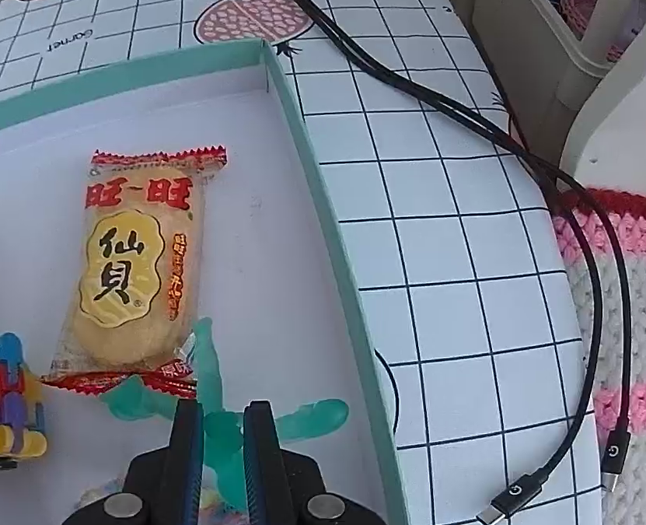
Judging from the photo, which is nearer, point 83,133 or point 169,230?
point 169,230

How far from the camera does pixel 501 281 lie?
0.182m

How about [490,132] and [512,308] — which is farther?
[490,132]

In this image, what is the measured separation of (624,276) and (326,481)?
0.146 metres

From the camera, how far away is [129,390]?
13.3 centimetres

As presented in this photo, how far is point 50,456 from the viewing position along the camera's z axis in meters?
0.137

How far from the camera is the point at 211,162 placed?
0.178m

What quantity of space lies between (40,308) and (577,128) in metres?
0.234

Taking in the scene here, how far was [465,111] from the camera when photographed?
20.9 cm

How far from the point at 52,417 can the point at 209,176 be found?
0.363ft

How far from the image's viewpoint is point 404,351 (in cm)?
16.7

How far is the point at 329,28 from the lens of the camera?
0.764ft

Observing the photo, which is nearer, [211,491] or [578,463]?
[211,491]

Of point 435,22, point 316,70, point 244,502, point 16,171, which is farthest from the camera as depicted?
point 435,22

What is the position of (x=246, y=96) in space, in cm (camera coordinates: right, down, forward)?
(-3.3, -7.7, 21.0)

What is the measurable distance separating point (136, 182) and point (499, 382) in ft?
0.491

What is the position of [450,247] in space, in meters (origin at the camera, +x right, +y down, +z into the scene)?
(0.051, -0.006, 0.187)

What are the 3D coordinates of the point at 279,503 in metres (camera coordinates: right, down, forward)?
(-0.006, 0.042, 0.077)

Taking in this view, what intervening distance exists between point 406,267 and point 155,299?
0.308ft

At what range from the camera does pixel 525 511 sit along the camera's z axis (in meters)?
0.144

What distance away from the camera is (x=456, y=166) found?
205 mm

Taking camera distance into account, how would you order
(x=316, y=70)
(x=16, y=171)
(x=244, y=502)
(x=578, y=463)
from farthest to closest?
(x=316, y=70) > (x=16, y=171) > (x=578, y=463) > (x=244, y=502)

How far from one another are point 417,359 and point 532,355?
48 millimetres
